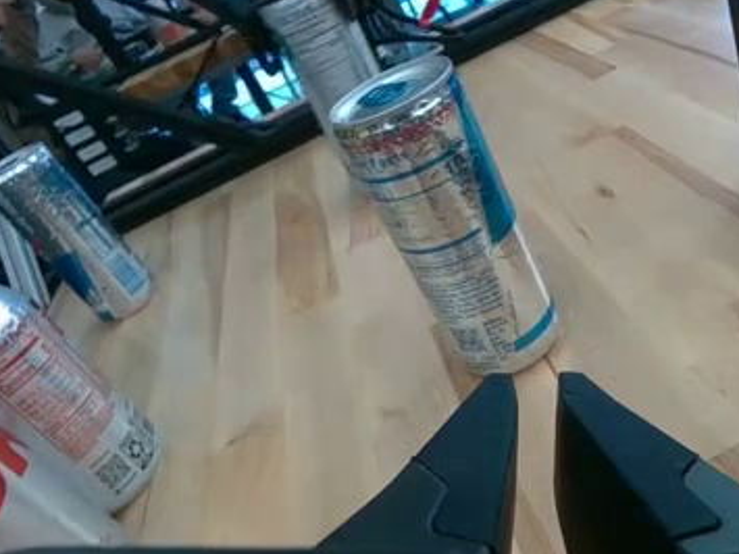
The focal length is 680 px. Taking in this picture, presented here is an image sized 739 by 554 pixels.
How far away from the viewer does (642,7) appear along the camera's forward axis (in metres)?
0.591

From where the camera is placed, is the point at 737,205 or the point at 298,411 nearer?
the point at 737,205

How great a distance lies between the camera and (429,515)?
0.062 m

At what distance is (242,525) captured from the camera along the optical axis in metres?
0.294

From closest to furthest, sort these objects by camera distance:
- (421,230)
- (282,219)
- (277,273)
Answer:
(421,230) < (277,273) < (282,219)

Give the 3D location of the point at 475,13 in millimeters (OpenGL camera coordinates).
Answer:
(117, 288, -740)

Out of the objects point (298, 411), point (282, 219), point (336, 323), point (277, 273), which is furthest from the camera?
point (282, 219)

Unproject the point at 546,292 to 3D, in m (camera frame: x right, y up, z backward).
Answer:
(0.077, -0.007, -0.288)

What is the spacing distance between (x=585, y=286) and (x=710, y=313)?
2.37 inches

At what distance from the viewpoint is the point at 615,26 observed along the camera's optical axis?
0.575m

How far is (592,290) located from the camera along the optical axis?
0.970 ft

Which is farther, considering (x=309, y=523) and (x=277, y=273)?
(x=277, y=273)

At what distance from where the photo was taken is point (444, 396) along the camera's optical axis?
0.302 metres

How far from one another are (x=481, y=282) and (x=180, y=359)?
0.782 feet

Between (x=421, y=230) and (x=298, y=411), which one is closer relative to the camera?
(x=421, y=230)

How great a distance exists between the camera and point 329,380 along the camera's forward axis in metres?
0.352

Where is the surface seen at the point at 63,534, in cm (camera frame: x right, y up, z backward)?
(-11.1, -9.5, -26.7)

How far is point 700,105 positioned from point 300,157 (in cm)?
39.9

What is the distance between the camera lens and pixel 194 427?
0.373 metres

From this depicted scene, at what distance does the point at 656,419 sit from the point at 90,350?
41.2cm

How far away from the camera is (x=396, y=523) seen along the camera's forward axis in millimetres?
61

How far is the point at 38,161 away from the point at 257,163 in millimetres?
249

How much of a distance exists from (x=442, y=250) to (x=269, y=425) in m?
0.136
